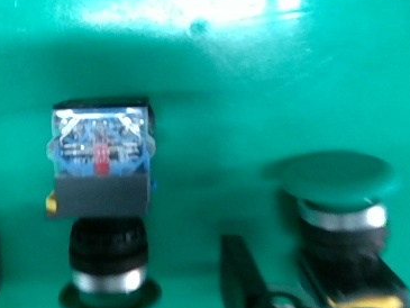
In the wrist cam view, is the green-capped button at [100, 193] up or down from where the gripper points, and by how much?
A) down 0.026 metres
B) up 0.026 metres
B
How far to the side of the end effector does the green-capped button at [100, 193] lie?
Left 0.004 metres.
